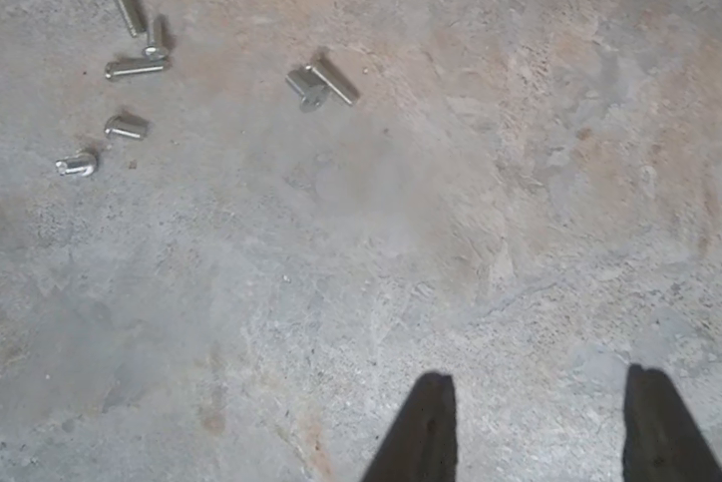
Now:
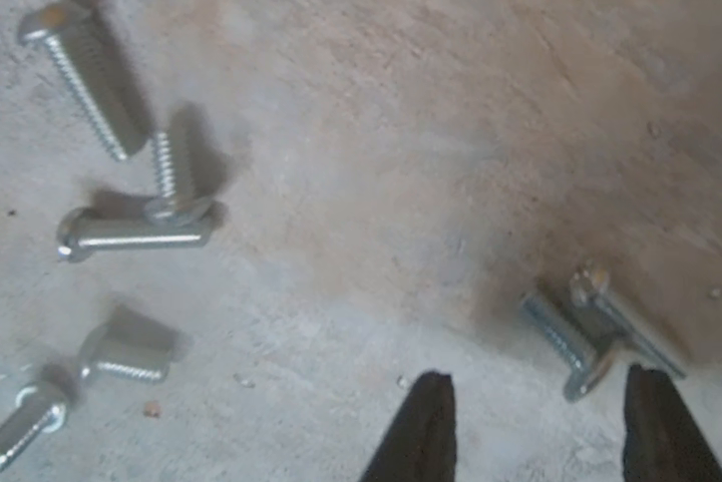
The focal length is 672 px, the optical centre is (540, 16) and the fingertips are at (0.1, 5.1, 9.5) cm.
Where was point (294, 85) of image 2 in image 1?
[204, 2]
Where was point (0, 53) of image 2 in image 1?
[91, 3]
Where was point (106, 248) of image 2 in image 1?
[123, 76]
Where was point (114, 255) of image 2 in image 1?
[125, 87]
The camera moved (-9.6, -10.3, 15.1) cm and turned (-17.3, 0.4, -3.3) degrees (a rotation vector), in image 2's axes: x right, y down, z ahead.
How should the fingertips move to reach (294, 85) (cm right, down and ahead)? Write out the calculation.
Same point in image 1: (204, 2)
Lens distortion: small
With the camera's turn undone = (204, 2) rotated by (17.3, -0.4, 3.3) degrees = (186, -230)
Disparity in y = -230 − 85 = -315 px
Pixels from centre = -230 − 16 = -246 px
Depth = (focal length × move down − pixels from centre × move ahead) ÷ disparity = (672 × (-10.3) − (-246) × 15.1) ÷ (-315) = (-6921.6 − (-3714.6)) ÷ (-315) = -3207 ÷ (-315) = 10.2 cm
Right of the camera = (x − centre x) × depth ÷ focal length = (294 − 540) × 10.2 ÷ 672 = -3.7 cm
Down from the camera = (y − centre y) × depth ÷ focal length = (85 − 16) × 10.2 ÷ 672 = 1.0 cm
From the fingertips = (right, down, depth) − fingertips = (-3.7, 1.0, 10.2) − (0.1, 5.1, 9.5) = (-3.8, -4.1, 0.7) cm
Between the fingers? no
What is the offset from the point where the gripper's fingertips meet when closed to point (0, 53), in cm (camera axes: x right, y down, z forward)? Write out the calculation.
Same point in image 1: (91, 3)
Lens distortion: small
With the camera's turn undone = (91, 3) rotated by (17.3, -0.4, 3.3) degrees = (65, -237)
Disparity in y = -237 − 53 = -290 px
Pixels from centre = -237 − 16 = -253 px
Depth = (focal length × move down − pixels from centre × move ahead) ÷ disparity = (672 × (-10.3) − (-253) × 15.1) ÷ (-290) = (-6921.6 − (-3820.3)) ÷ (-290) = -3101.3 ÷ (-290) = 10.7 cm
Right of the camera = (x − centre x) × depth ÷ focal length = (0 − 540) × 10.7 ÷ 672 = -8.6 cm
Down from the camera = (y − centre y) × depth ÷ focal length = (53 − 16) × 10.7 ÷ 672 = 0.6 cm
From the fingertips = (right, down, depth) − fingertips = (-8.6, 0.6, 10.7) − (0.1, 5.1, 9.5) = (-8.7, -4.5, 1.2) cm
Between the fingers? no
